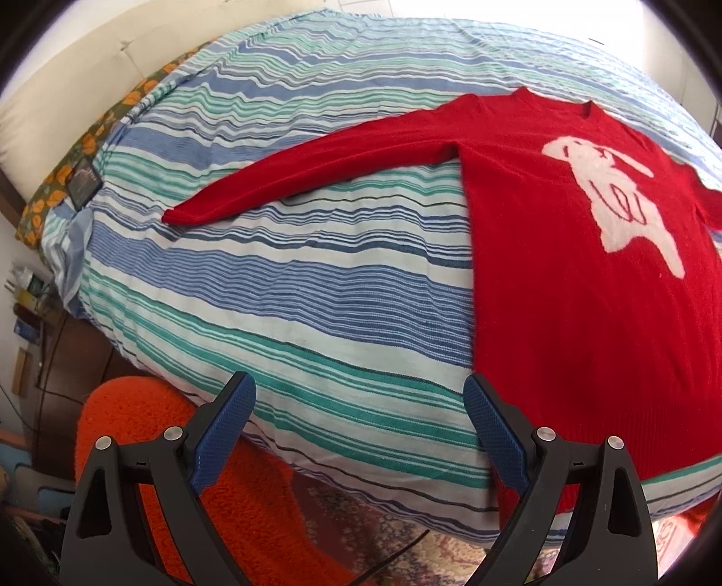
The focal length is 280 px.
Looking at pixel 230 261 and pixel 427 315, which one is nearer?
pixel 427 315

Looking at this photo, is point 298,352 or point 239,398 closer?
point 239,398

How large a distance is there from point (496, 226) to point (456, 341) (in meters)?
0.088

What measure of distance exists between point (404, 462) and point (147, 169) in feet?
1.645

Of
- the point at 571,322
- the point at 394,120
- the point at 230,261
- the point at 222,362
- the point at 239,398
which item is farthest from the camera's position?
the point at 394,120

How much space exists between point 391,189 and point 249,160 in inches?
8.36

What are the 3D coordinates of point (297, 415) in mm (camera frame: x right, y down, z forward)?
(-32, 62, 134)

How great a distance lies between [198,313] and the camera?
0.609ft

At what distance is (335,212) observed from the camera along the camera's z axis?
22.3cm

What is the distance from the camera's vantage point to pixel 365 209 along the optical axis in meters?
0.216

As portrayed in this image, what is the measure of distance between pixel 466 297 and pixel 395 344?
53mm

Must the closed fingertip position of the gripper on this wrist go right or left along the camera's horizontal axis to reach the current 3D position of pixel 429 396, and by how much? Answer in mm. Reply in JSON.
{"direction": "right", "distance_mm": 36}

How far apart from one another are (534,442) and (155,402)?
21.9 cm

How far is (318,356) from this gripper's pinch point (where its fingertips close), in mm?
29

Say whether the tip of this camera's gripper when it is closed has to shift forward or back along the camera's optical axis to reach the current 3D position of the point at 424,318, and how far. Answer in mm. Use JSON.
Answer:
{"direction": "forward", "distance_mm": 26}

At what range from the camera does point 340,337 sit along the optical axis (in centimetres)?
15.4

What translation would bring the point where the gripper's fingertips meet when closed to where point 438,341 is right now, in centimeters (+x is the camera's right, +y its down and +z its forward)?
(4.4, -1.1, 1.7)

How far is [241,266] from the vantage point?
20.8 centimetres

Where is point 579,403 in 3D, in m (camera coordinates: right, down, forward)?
(0.119, 0.057, 0.106)

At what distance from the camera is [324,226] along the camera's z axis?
0.216 m

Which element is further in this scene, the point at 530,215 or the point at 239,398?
the point at 530,215

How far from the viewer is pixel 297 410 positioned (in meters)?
0.136

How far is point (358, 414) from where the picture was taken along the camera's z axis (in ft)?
0.428

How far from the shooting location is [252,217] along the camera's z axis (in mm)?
246

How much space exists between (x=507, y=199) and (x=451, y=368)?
0.137 metres

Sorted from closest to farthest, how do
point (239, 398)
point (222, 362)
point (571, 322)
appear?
1. point (239, 398)
2. point (571, 322)
3. point (222, 362)

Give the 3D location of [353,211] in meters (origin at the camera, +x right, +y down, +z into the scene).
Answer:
(-0.004, -0.071, 0.219)
